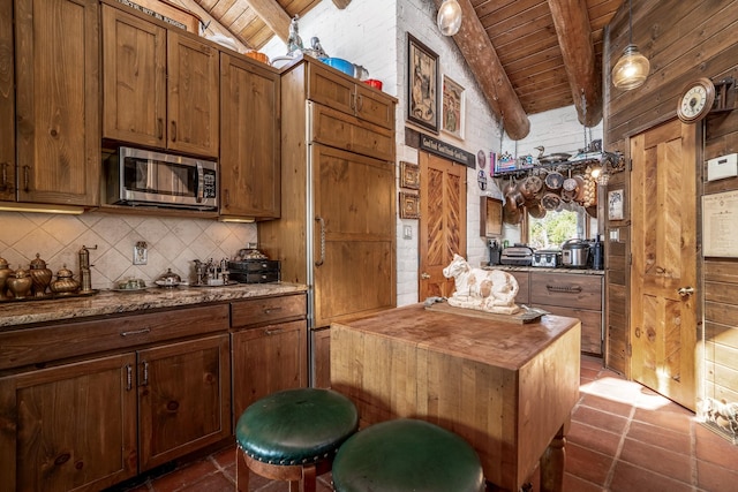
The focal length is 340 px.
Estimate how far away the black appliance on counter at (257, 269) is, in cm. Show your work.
Opposite edges: (228, 272), (280, 270)
Actual span ≈ 38.7 cm
Span in the image = √((280 - 228)² + (272 - 270)²) = 52 px
Depth = focal length · actual span / span in the image = 340 · 38.7 / 52 = 253.0 cm
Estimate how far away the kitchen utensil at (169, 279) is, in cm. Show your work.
Opposite edges: (154, 281), (182, 281)
Actual span ≈ 19.3 cm
Span in the image = 182 - 154 = 28 px
Depth = focal length · actual span / span in the image = 340 · 19.3 / 28 = 234.4 cm
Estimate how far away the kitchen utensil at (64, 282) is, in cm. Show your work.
Opposite edges: (64, 265), (64, 295)
Actual span ≈ 16.5 cm
Span in the image = 295 - 265 = 30 px
Depth = focal length · actual span / span in the image = 340 · 16.5 / 30 = 187.0 cm
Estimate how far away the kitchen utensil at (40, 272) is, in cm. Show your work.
Opposite edges: (37, 253), (44, 296)
Actual span ≈ 23.1 cm
Span in the image = √((44 - 37)² + (296 - 253)²) = 44 px
Depth = focal length · actual span / span in the image = 340 · 23.1 / 44 = 178.5 cm
